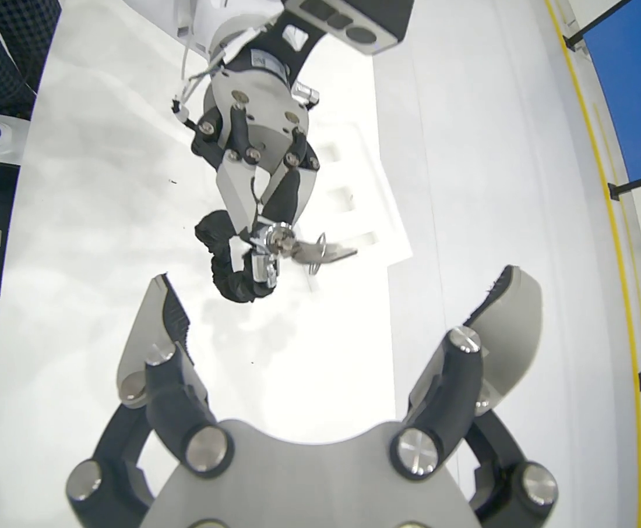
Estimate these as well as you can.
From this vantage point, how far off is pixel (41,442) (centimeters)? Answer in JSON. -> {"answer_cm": 33.6}
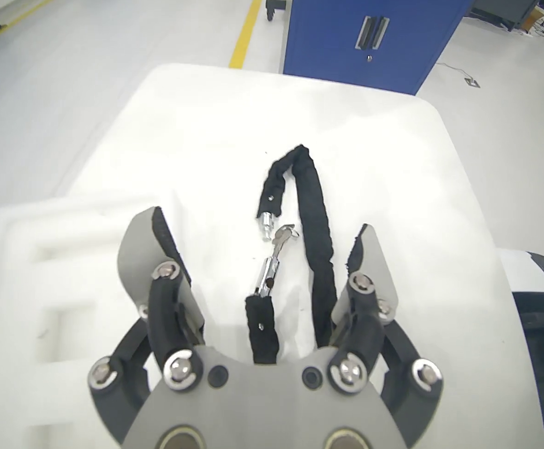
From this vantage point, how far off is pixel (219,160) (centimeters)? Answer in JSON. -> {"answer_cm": 33.2}
